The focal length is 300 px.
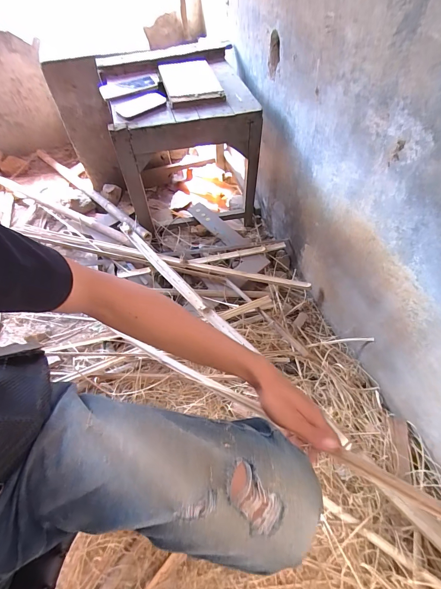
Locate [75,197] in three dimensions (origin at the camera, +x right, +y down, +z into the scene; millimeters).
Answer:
(-613, -411, 1264)

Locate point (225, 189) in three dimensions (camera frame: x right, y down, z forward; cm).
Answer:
(2.3, -45.4, 128.8)

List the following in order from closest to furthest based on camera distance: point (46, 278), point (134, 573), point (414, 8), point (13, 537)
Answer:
point (46, 278)
point (13, 537)
point (414, 8)
point (134, 573)

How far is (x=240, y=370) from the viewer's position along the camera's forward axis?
423 mm

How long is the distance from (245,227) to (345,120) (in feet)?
2.040

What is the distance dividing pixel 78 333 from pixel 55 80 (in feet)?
2.863

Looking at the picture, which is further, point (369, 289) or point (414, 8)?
point (369, 289)

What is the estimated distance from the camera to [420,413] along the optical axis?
2.103ft

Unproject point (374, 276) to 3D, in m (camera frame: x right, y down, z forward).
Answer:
(0.341, -0.039, 0.662)

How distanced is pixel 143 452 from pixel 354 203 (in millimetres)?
620

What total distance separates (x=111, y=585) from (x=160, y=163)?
4.474 feet

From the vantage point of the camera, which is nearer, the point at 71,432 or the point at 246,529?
the point at 246,529

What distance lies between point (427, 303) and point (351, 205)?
0.850 ft

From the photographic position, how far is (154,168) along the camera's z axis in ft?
4.399

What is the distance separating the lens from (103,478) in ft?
1.072

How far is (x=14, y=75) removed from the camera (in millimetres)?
1306

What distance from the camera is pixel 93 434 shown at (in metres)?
0.347

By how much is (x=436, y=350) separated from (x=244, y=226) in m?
0.817

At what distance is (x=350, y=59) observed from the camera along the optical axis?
0.566m

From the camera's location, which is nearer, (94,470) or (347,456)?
(94,470)

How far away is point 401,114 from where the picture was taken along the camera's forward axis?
48.6 centimetres

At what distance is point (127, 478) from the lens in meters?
0.316

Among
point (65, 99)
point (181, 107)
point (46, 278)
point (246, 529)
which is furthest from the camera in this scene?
point (65, 99)
